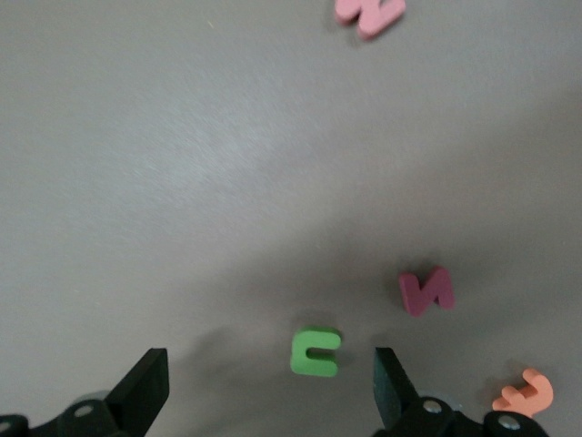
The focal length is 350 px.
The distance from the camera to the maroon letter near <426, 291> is 180 millimeters.
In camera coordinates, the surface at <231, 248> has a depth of 184 millimeters.
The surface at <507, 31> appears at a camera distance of 182 millimeters.
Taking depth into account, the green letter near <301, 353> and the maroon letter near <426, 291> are 72 millimeters apart.
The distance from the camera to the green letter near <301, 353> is 181 millimeters.
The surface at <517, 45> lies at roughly 183 millimeters from the camera.
